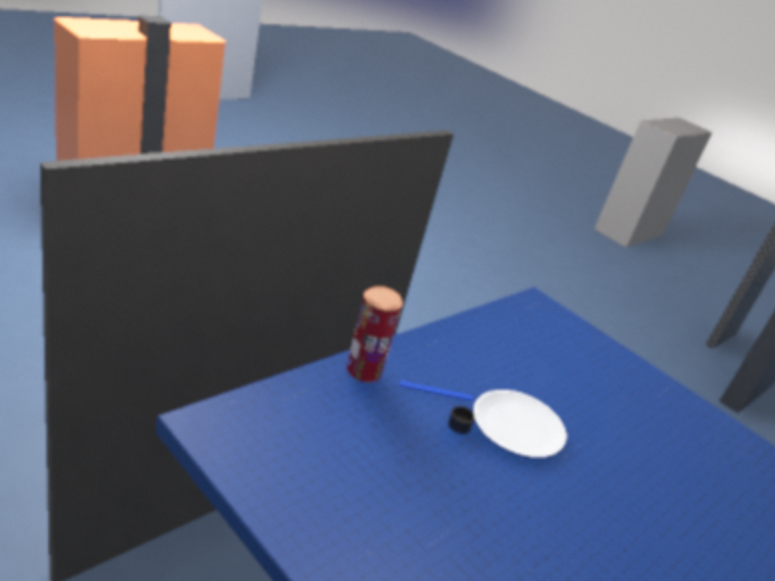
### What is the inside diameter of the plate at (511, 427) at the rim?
approx. 12.6 cm

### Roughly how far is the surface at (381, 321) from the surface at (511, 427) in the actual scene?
approx. 24.3 cm

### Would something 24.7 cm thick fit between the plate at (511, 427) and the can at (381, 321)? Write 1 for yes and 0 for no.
0

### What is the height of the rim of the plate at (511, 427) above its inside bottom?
approx. 0.8 cm

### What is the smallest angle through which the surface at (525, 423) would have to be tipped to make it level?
approx. 0°

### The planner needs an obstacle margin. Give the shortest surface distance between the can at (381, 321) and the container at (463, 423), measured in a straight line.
approx. 11.5 cm

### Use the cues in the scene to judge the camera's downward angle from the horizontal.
approx. 30°

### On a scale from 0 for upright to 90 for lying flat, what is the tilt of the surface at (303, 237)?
approx. 0°

